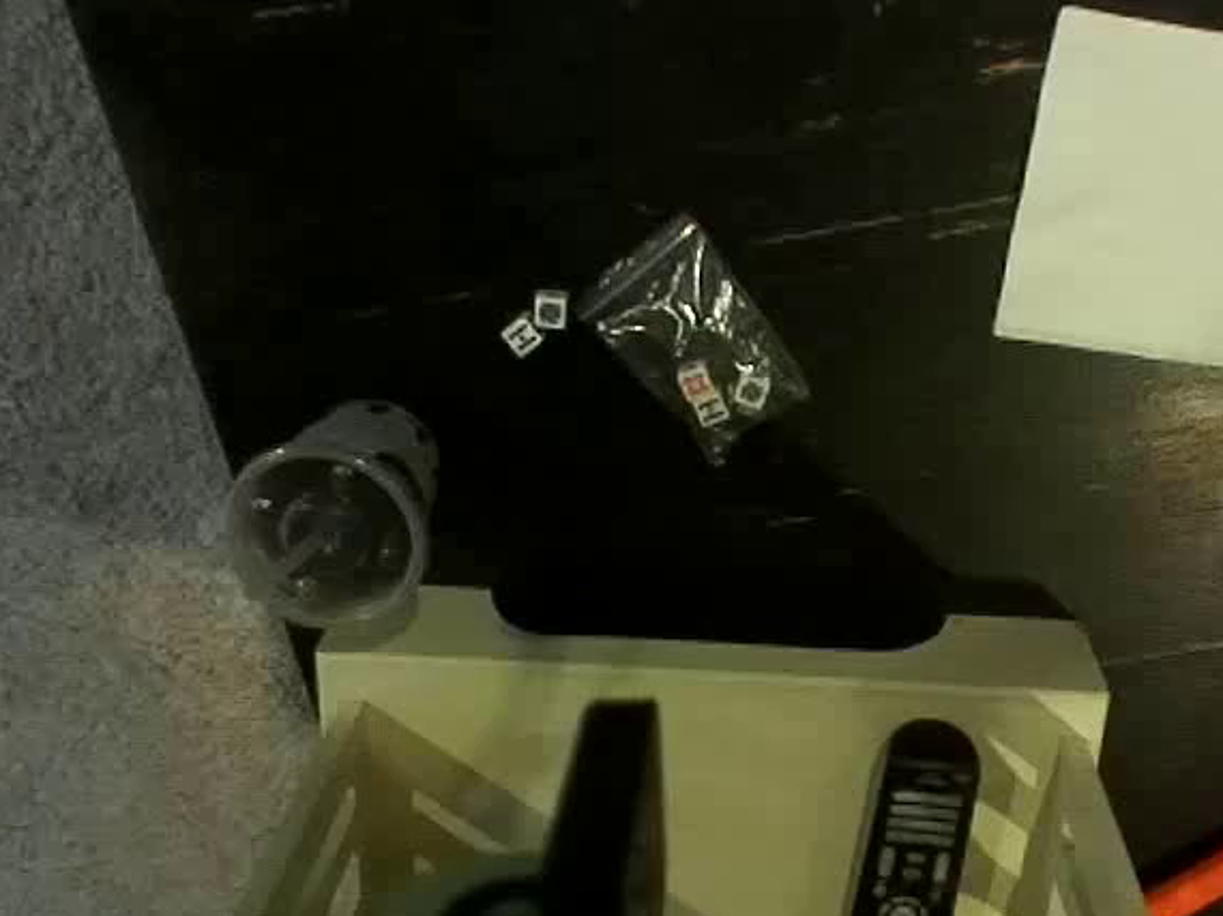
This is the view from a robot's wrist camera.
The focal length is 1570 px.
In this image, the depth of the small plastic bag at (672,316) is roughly 825mm.
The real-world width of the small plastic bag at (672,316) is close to 73mm.
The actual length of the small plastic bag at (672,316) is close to 111mm.
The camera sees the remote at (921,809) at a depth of 822mm.
